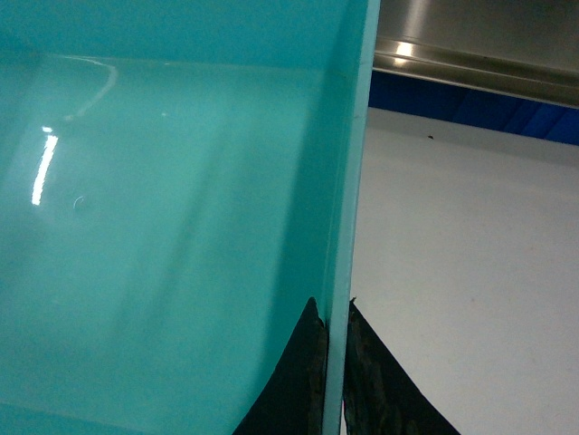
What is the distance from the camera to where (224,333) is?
18.1 centimetres

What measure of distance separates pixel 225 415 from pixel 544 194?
392 millimetres

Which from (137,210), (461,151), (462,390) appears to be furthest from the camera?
(461,151)

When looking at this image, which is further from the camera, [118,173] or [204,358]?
[118,173]

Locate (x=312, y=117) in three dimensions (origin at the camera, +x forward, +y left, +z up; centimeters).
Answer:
(21.0, -0.9, 6.3)

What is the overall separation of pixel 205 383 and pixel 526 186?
38.7 centimetres

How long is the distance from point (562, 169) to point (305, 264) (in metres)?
0.380

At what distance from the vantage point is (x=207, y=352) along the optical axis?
0.586 ft

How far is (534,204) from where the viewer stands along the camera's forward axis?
0.383 meters

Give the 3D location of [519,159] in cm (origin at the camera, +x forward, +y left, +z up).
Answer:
(41.3, -25.5, 7.7)

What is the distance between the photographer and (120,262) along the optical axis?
0.645 ft

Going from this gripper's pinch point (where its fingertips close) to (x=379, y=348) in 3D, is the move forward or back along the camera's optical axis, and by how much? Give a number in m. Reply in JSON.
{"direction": "back", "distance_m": 0.022}

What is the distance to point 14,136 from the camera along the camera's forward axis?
22.4 cm

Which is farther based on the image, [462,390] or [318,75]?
[462,390]

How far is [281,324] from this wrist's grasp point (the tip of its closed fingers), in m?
0.083

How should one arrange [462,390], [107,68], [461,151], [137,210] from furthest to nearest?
[461,151] → [462,390] → [107,68] → [137,210]

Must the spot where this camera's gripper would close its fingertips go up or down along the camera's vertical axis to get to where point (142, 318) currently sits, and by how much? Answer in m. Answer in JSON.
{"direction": "down", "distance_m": 0.025}

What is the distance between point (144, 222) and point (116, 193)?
2.6 cm

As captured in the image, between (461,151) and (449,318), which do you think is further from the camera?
(461,151)

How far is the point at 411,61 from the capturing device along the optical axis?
1.140 ft

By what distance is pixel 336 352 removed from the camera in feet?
0.256

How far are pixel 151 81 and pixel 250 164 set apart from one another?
8.8 centimetres

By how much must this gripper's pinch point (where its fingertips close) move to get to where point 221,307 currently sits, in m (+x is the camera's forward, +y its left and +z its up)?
(0.083, 0.047, -0.018)

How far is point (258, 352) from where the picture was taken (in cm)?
17.6

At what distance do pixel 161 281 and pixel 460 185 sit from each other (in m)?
0.327

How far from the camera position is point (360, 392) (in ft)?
0.237

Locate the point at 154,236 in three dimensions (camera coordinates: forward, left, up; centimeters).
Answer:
(19.9, 7.8, -0.5)
